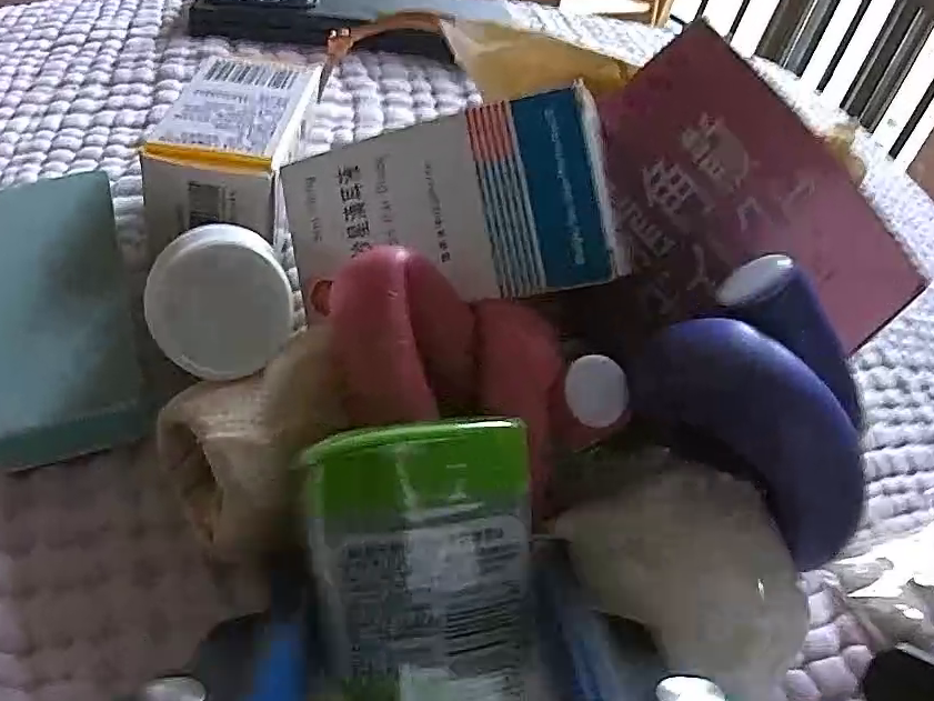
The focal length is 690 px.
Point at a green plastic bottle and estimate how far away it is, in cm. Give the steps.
Location: (415, 516)
Edges: (320, 616), (528, 593)
Apparent size = √((528 − 320)² + (616 − 593)²) = 209 px
True size ≈ 3.2 cm
Distance from the camera = focal length × true size / apparent size = 690 × 3.2 / 209 = 10.6 cm
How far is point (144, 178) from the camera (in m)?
0.154
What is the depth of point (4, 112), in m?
0.216
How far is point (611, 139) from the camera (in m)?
0.152
